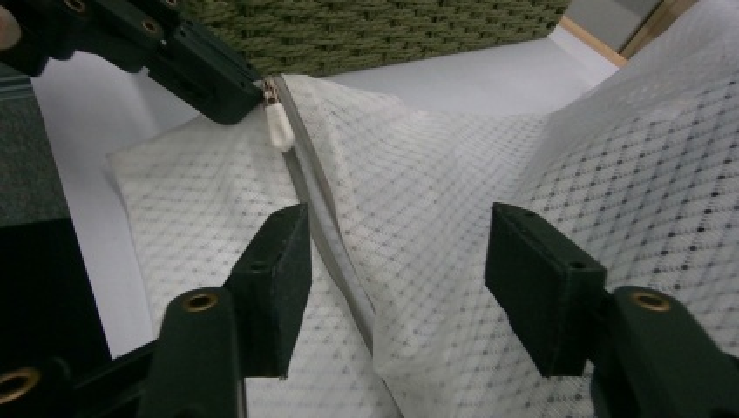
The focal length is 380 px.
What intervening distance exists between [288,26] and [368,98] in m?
0.09

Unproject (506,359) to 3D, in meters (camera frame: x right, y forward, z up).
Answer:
(0.052, 0.143, -0.057)

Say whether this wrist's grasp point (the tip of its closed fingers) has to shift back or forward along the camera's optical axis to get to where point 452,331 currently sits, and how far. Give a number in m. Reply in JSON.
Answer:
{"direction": "forward", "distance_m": 0.042}

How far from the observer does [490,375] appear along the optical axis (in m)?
0.14

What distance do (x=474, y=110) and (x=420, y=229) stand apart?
0.16 m

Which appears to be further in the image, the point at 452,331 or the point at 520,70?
the point at 520,70

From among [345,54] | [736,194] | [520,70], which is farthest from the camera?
[520,70]

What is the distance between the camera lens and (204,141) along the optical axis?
0.18 metres

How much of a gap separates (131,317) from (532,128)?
0.828ft

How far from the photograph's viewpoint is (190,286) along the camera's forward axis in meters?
0.16

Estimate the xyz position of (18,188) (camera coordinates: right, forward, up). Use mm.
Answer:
(-803, 862, 45)

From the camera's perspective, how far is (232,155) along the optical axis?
17.7 centimetres

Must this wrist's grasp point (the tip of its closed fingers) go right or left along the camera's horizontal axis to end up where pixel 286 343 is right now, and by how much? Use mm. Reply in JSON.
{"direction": "left", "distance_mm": 25}

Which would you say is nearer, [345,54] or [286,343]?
[286,343]

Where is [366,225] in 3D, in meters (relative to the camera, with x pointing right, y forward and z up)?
(-0.001, 0.164, -0.007)

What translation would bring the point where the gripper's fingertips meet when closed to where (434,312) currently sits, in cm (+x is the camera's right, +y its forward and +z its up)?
(1.9, 4.9, -3.8)

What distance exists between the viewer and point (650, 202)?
0.468ft

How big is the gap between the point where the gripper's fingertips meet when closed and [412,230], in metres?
0.06

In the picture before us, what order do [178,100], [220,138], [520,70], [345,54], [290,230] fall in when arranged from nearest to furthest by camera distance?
[290,230] → [220,138] → [178,100] → [345,54] → [520,70]

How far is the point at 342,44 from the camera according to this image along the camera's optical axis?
26.2 cm

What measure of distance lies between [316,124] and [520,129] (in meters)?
0.16

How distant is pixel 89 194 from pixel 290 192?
0.10m

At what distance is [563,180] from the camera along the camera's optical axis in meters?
0.17

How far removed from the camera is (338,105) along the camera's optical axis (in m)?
0.17

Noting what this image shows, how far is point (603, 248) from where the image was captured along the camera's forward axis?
0.15 meters

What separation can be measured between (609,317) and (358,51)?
9.98 inches

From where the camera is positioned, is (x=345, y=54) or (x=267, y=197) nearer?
(x=267, y=197)
